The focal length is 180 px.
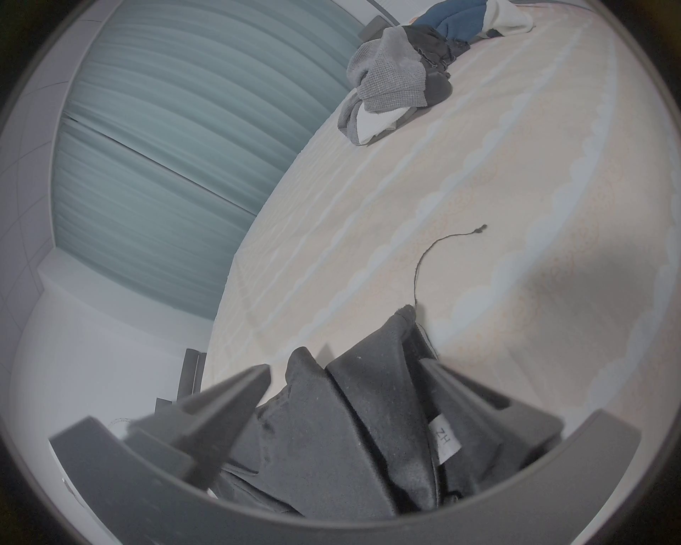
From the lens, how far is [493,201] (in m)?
0.094

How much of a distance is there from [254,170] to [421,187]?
1.474 metres

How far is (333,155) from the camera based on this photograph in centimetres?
38.1

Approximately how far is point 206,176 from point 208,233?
0.520 metres

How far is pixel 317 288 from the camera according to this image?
209mm

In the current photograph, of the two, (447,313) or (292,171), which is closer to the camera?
(447,313)

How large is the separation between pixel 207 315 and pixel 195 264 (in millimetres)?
868

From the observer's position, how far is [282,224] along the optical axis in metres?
0.456

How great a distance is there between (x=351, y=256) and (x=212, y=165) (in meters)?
1.548

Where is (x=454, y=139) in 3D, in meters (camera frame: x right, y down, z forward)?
(0.108, -0.124, 0.133)

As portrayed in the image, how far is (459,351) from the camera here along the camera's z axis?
0.083m

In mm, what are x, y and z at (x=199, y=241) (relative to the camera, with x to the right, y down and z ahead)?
(-1328, -288, 1462)

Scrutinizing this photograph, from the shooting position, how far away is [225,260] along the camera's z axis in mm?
1674

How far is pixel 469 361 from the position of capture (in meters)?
0.077

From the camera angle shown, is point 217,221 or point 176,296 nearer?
point 217,221

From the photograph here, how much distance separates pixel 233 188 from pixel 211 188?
179mm

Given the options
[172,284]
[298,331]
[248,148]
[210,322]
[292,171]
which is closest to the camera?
[298,331]

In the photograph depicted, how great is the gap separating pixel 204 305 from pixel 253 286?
217.1 cm

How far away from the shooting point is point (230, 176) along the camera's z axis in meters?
1.190

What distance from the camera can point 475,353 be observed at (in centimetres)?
7.7

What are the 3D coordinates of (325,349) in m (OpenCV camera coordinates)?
(-0.013, 0.070, 0.160)

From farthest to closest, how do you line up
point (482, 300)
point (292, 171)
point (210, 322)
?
point (210, 322) → point (292, 171) → point (482, 300)
